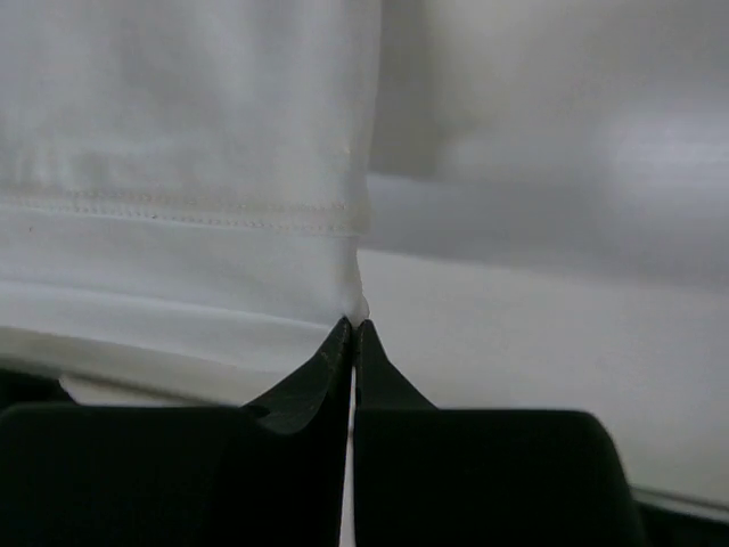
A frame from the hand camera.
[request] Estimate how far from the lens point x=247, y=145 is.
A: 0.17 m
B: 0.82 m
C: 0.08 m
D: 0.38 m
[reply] A
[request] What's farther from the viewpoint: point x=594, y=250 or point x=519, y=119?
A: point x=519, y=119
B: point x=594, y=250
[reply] B
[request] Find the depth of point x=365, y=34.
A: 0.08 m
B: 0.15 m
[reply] B
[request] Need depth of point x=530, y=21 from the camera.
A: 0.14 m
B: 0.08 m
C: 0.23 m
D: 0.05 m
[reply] A
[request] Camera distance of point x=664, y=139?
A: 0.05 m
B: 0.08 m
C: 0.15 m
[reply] C
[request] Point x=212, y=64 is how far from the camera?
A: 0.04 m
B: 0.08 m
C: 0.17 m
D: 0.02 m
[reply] C
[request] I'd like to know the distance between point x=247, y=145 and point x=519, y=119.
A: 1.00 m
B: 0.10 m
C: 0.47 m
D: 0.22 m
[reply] B
